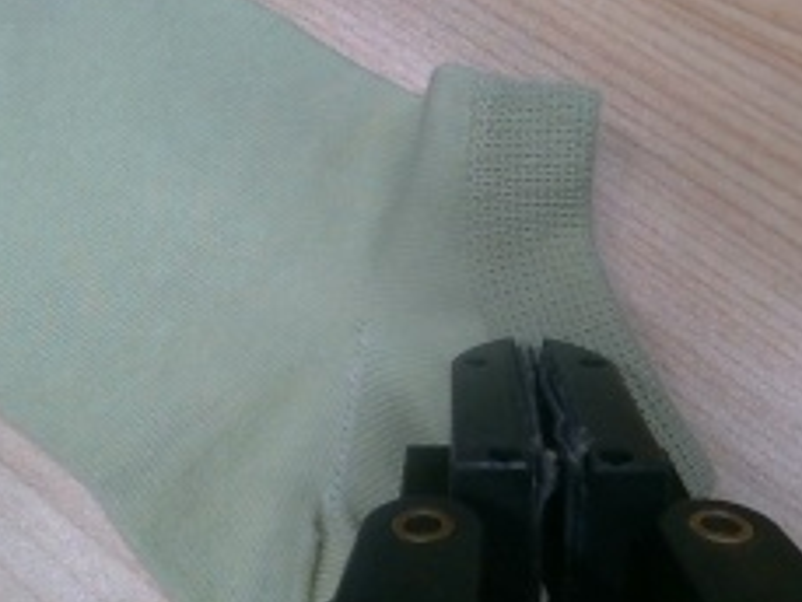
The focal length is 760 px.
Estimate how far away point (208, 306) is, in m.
0.119
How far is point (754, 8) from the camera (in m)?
0.128
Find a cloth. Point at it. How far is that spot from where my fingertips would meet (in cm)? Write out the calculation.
Where the fingertips would meet: at (510, 418), depth ≈ 11.2 cm
Cloth: at (190, 239), depth ≈ 12.1 cm
Forward = object depth - fingertip depth = 12.1 - 11.2 = 0.9 cm
Right of the fingertips ≈ -5.0 cm
Down from the fingertips ≈ -2.8 cm
Distance = √(forward² + right² + down²) = √(0.9² + (-5.0)² + (-2.8)²) = 5.8 cm
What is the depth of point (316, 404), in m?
0.108
